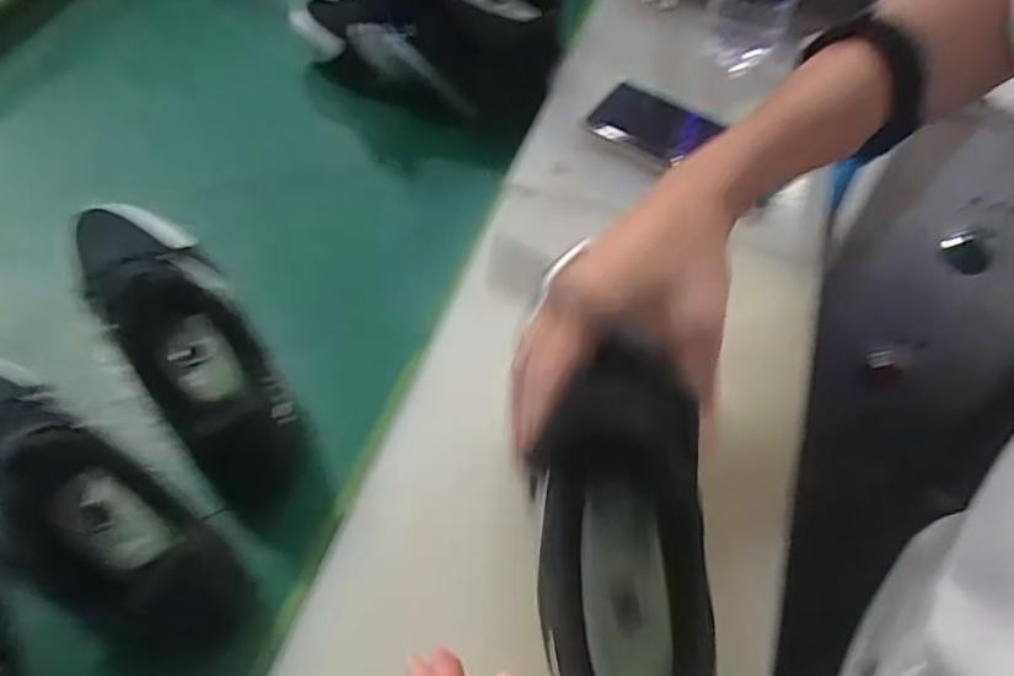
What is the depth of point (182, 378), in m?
0.390
